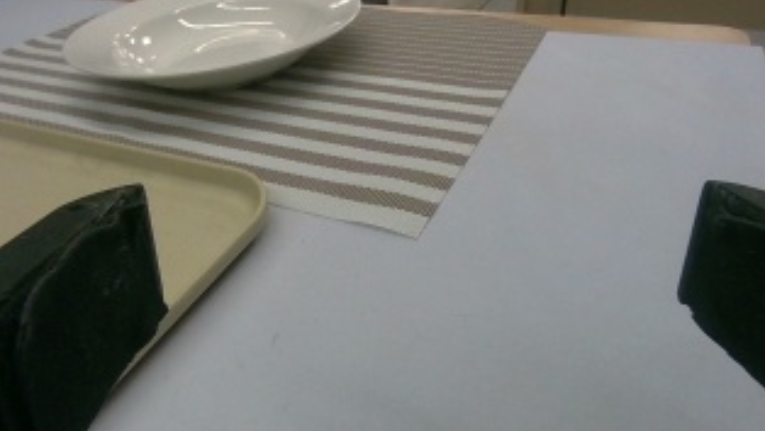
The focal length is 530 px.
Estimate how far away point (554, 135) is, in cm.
29.1
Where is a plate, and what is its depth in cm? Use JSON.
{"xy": [213, 30], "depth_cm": 44.4}
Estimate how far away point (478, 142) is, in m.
0.291
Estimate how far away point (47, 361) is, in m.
0.062
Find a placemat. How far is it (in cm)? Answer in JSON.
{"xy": [391, 118], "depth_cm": 32.1}
